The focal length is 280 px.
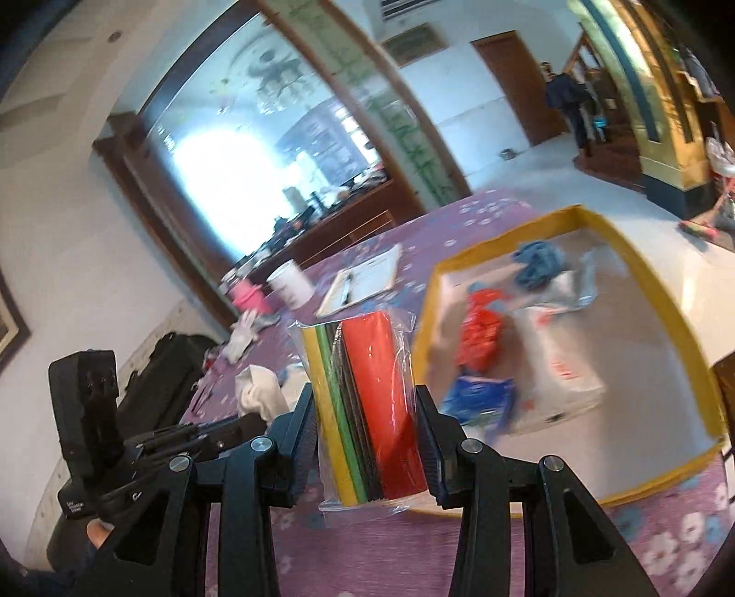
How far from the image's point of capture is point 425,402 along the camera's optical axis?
0.327 ft

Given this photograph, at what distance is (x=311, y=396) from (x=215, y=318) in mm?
1961

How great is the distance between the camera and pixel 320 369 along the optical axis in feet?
0.363

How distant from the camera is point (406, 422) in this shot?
0.330 ft

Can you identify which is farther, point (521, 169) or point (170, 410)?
point (521, 169)

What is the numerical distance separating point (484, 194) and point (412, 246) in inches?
9.38

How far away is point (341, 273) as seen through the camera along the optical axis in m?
0.714

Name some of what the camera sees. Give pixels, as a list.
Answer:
- yellow-rimmed tray (662, 294)

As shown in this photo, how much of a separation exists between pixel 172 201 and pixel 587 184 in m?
3.273

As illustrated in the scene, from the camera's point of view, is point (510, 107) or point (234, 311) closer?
point (234, 311)

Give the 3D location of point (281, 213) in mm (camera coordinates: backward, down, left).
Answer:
(-1515, -605, 469)

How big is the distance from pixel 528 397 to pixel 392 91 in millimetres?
1415

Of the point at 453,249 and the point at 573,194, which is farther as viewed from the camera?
the point at 573,194

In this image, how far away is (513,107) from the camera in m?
2.993

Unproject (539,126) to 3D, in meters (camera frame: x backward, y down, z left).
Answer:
(-3.047, -3.050, -2.817)

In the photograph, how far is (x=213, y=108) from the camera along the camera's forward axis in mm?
1408

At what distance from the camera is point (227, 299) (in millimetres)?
1861

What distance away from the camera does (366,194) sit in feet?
4.020
